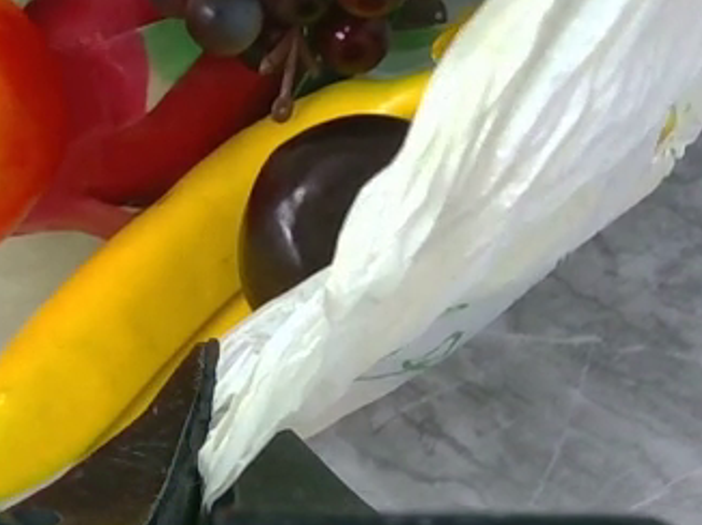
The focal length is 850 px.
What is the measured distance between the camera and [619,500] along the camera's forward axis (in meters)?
0.314

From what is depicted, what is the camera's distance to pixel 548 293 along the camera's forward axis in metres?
0.314

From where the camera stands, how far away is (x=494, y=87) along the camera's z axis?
9.7 cm

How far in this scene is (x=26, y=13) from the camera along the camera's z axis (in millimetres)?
217

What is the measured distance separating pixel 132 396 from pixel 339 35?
111mm

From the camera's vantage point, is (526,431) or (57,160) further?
(526,431)

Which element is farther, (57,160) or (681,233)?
(681,233)

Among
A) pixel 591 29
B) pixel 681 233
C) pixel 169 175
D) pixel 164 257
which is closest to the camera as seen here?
pixel 591 29

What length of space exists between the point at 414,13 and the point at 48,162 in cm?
10.9

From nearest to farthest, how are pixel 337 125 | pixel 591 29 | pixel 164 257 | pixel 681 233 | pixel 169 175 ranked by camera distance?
1. pixel 591 29
2. pixel 337 125
3. pixel 164 257
4. pixel 169 175
5. pixel 681 233

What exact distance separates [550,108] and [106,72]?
166mm

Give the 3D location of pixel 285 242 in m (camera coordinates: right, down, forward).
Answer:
(-0.015, -0.005, 0.186)

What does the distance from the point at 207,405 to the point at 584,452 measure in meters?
0.233

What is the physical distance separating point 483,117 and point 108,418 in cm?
13.8

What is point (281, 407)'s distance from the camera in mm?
104

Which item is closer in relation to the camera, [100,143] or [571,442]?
[100,143]

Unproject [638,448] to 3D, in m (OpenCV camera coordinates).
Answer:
(0.100, 0.066, 0.312)

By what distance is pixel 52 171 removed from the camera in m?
0.218

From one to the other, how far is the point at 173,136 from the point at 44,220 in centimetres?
4.5

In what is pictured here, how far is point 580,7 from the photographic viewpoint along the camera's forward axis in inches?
3.77

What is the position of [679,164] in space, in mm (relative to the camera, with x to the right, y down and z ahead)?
(111, -33, 303)

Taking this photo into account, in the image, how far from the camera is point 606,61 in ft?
0.323

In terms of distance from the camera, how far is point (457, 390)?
1.057 ft
